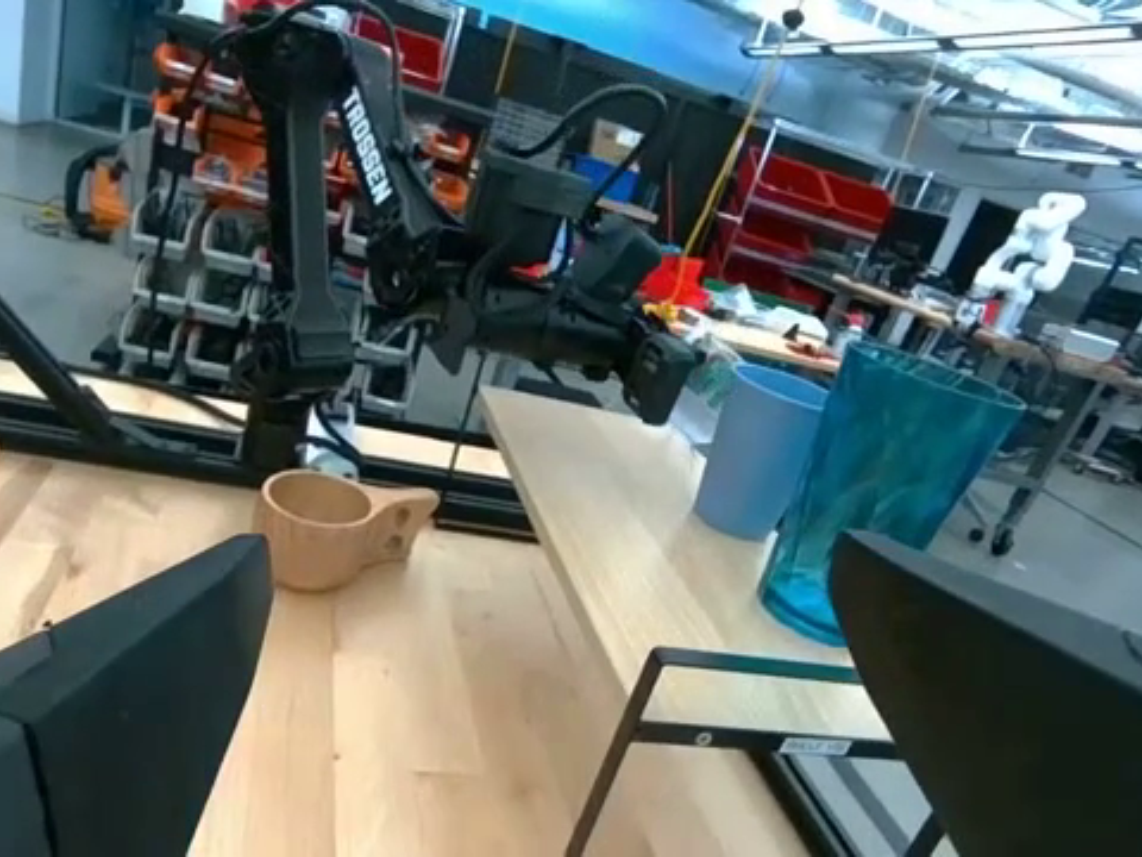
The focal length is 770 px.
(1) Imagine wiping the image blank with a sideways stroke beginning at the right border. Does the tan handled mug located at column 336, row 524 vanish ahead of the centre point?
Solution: No.
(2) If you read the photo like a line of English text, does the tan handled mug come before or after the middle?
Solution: Before.
